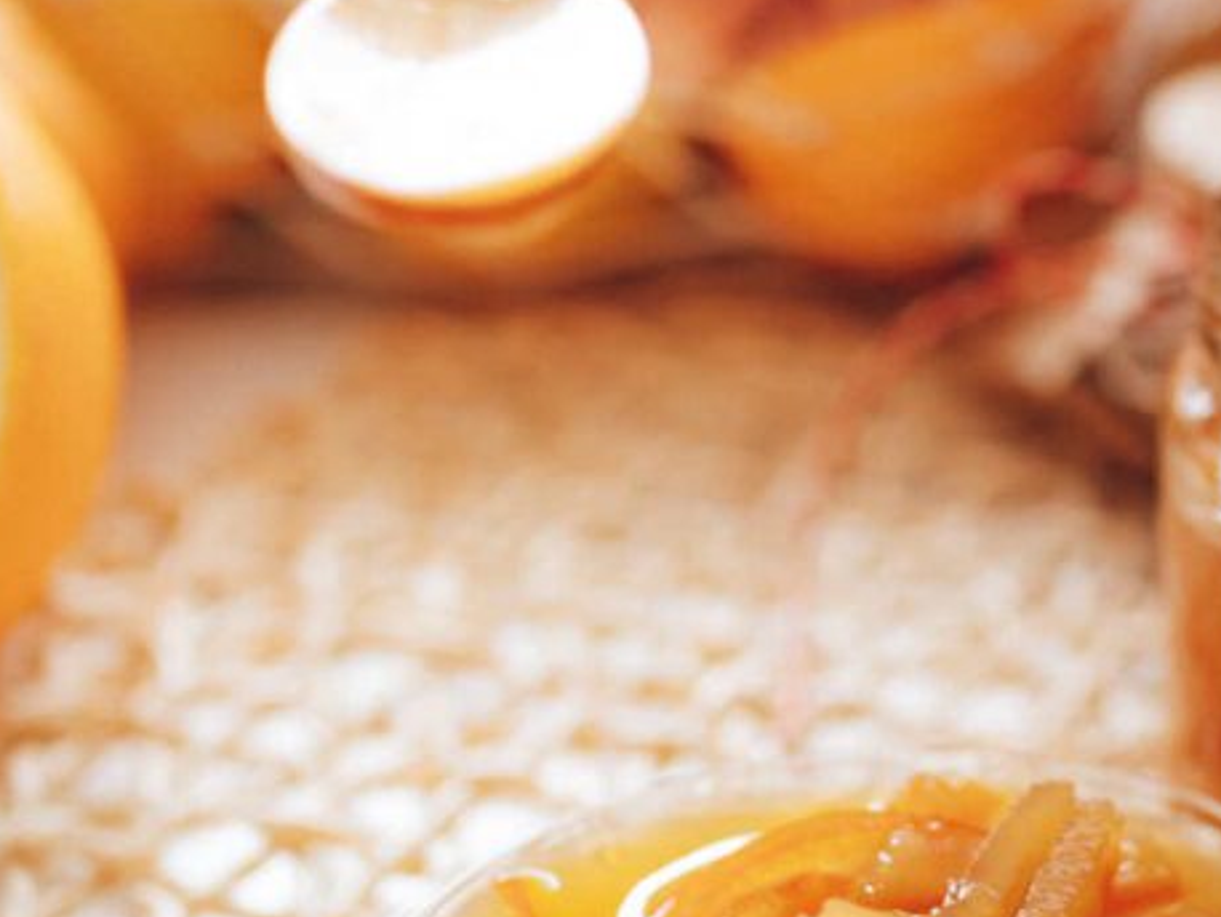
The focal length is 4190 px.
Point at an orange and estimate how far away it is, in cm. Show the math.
Position in the image: (915, 121)
Edges: (750, 201), (1115, 19)
Apparent span = √((1115 - 750)² + (201 - 19)²) = 408 px
Actual span ≈ 5.4 cm
Distance from the camera = focal length × actual span / apparent span = 4190 × 5.4 / 408 = 55.5 cm
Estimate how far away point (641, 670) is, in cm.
46.6
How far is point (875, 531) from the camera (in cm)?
50.0
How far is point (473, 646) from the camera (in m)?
0.47
